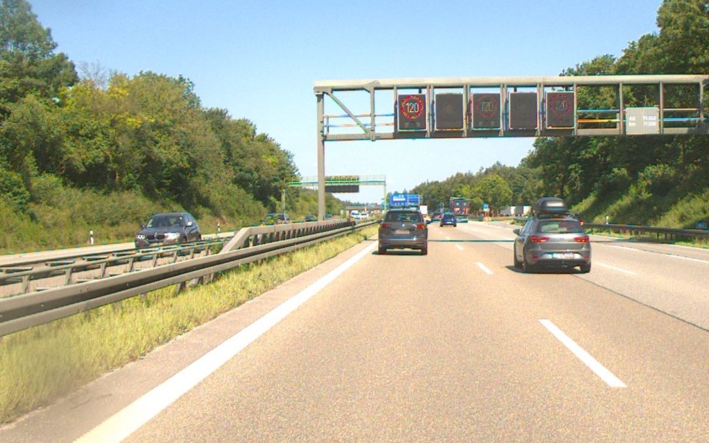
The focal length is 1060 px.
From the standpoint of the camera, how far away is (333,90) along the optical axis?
5560cm

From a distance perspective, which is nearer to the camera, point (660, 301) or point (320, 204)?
point (660, 301)

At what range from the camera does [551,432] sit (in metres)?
7.26

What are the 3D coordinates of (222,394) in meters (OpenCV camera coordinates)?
(-1.09, 1.37, 8.95)

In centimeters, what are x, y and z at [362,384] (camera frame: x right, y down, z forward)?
(8, 140, 955)

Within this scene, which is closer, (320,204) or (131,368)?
(131,368)

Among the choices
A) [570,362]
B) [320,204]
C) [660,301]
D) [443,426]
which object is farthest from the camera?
[320,204]

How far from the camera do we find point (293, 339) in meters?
12.7

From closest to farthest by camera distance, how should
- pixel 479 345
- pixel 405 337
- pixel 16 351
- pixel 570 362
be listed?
pixel 16 351 < pixel 570 362 < pixel 479 345 < pixel 405 337

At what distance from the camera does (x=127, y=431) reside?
24.6 feet

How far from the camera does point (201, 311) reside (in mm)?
14715

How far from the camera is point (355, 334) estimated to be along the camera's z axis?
43.3 ft

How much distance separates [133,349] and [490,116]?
44.0 m

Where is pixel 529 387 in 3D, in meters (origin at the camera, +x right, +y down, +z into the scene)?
(1.55, 1.40, 9.28)

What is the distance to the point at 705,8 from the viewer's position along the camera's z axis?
7151 cm

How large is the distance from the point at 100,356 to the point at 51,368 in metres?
1.34

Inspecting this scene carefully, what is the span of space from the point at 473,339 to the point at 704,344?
2716mm

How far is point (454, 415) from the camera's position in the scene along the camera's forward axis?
7848 mm

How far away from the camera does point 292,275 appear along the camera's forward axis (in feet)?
79.1

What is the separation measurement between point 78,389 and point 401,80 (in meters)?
46.7

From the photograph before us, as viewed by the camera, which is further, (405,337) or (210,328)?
(210,328)

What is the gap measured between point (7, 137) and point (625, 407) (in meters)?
79.7

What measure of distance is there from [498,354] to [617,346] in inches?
61.5
